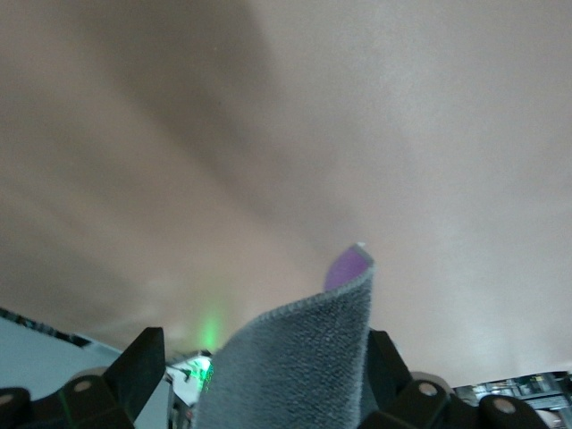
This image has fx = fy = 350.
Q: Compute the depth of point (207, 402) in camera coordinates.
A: Roughly 153 millimeters.
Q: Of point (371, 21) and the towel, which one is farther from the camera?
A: Point (371, 21).
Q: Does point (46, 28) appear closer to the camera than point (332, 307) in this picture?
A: No.
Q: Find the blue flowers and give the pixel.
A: Blue flowers not visible.
